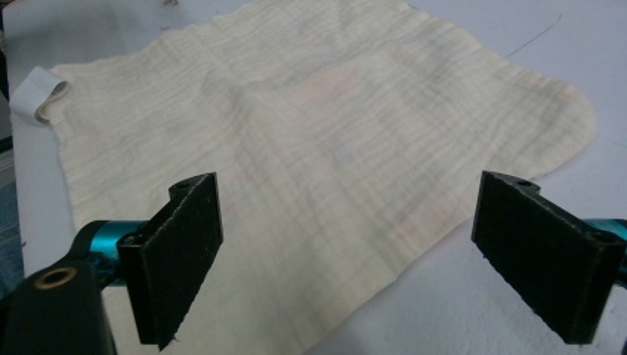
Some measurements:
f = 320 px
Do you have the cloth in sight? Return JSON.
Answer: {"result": true}
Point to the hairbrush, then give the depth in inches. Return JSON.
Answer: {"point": null, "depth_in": null}
